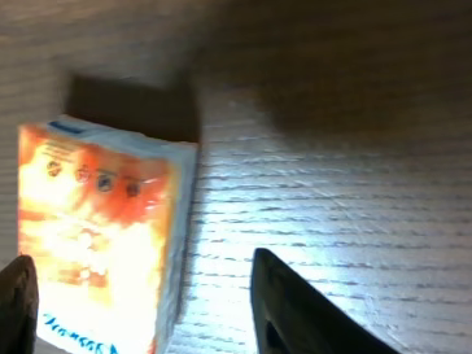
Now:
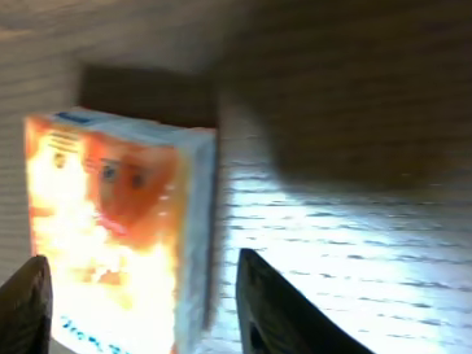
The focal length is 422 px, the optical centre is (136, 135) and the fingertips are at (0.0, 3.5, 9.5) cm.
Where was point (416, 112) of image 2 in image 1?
[349, 121]
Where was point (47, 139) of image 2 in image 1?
[42, 148]
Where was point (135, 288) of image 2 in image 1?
[120, 287]
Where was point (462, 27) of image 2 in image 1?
[385, 54]
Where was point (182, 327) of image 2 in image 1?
[161, 321]
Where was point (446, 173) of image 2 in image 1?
[371, 172]
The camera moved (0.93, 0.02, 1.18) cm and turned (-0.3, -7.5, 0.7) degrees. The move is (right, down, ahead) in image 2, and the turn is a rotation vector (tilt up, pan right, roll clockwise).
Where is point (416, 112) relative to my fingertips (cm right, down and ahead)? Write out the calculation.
Match in image 1: (349, 121)
Lens distortion: small
Without the rotation = (349, 121) rotated by (0.3, 7.5, -0.7) degrees = (424, 114)
Shift in x = 424 - 416 = 8 px, too small to triangulate
Depth ≈ 9.6 cm
Right of the camera = (x - centre x) * depth / focal length = (416 - 136) * 9.6 / 422 = 6.4 cm
Down from the camera = (y - centre y) * depth / focal length = (112 - 135) * 9.6 / 422 = -0.5 cm
Offset = (right, down, depth) - fingertips = (6.4, -0.5, 9.6) - (0.0, 3.5, 9.5) = (6.4, -4.0, 0.1) cm
Would the fingertips close on that exact spot? no
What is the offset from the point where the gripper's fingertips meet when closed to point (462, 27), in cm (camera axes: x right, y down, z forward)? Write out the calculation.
Match in image 1: (385, 54)
Lens distortion: small
Without the rotation = (385, 54) rotated by (0.3, 7.5, -0.7) degrees = (465, 40)
Shift in y = 40 - 27 = 13 px
Pixels from centre = 40 - 135 = -95 px
Depth = (focal length * move down - pixels from centre * move ahead) / shift = (422 * 0.02 - (-95) * 1.18) / 13 = (8.44 - (-112.1)) / 13 = 120.54 / 13 = 9.3 cm
Right of the camera = (x - centre x) * depth / focal length = (462 - 136) * 9.3 / 422 = 7.2 cm
Down from the camera = (y - centre y) * depth / focal length = (27 - 135) * 9.3 / 422 = -2.4 cm
Offset = (right, down, depth) - fingertips = (7.2, -2.4, 9.3) - (0.0, 3.5, 9.5) = (7.2, -5.9, -0.2) cm
Would the fingertips close on that exact spot? no
